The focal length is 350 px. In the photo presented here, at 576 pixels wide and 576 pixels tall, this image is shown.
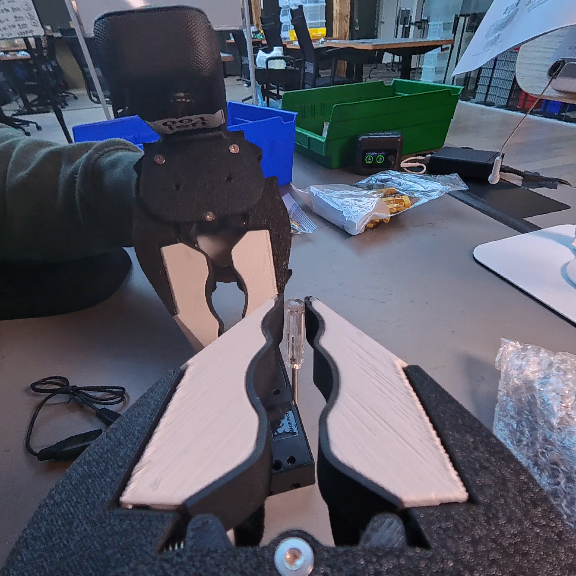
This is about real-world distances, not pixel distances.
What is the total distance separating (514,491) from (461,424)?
0.055ft

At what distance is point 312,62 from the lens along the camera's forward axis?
135.84 inches

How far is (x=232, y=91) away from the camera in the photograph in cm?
357.1

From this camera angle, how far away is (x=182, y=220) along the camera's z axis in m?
0.214

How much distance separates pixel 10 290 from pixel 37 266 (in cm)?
3.8

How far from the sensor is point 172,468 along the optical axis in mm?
65

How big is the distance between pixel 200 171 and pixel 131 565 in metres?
0.205

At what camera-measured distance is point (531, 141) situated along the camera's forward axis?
3355 mm

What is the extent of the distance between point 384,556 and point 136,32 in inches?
6.70

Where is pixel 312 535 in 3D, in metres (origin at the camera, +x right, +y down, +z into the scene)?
(0.013, 0.129, 0.163)

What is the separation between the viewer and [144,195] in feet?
0.706

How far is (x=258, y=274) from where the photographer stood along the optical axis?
0.214 meters

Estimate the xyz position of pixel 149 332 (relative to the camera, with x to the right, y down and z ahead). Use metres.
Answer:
(-0.124, 0.042, 0.314)

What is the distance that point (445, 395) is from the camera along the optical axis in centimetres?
8.3

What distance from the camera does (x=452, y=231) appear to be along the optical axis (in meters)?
0.441

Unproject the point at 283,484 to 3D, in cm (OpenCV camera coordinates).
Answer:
(-0.2, 11.1, 18.1)
